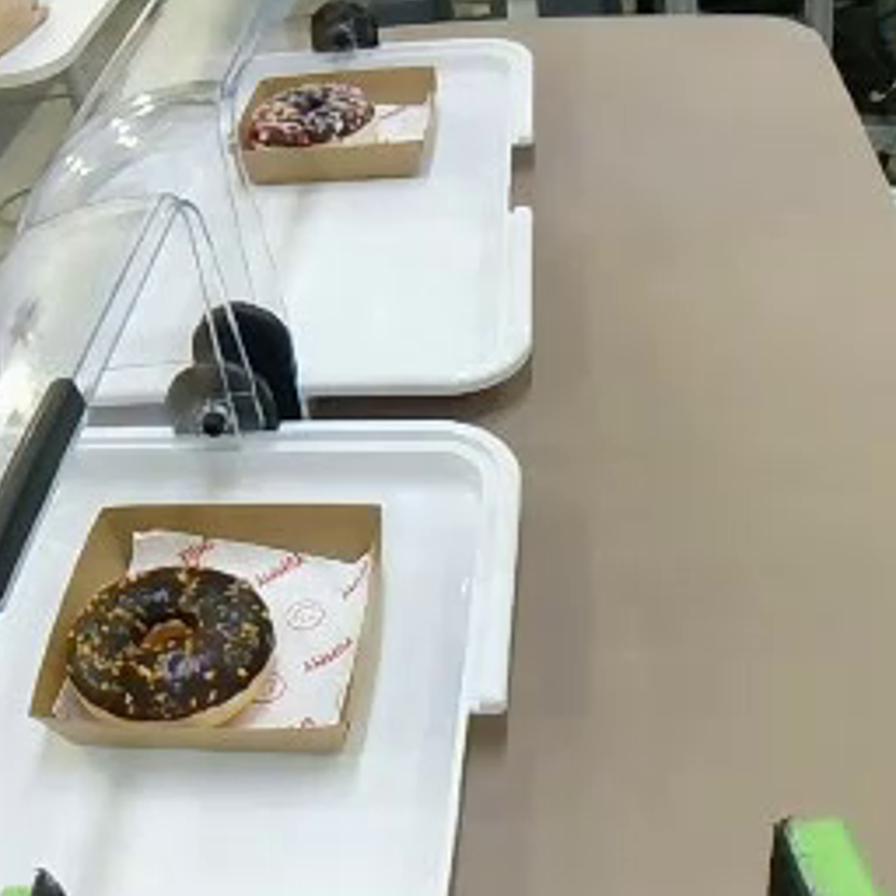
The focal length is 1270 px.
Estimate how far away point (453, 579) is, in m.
0.588
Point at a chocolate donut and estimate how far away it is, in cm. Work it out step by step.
Pixel: (176, 642)
Edge pixels: (68, 645), (274, 645)
Apparent size = 274 - 68 = 206 px
True size ≈ 9.2 cm
Depth = focal length × true size / apparent size = 1270 × 9.2 / 206 = 56.7 cm
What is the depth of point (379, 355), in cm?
71.9
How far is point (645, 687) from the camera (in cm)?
53.7
